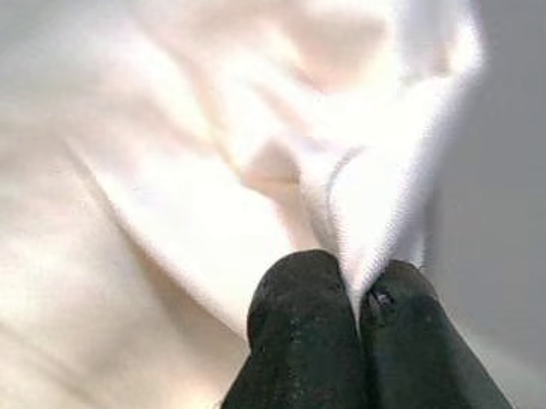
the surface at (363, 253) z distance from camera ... 86mm.
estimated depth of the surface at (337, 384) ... 63mm.
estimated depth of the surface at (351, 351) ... 68mm.
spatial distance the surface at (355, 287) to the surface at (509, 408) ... 25mm.
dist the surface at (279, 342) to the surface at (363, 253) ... 23mm.
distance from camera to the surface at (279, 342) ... 69mm.
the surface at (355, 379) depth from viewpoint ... 65mm.
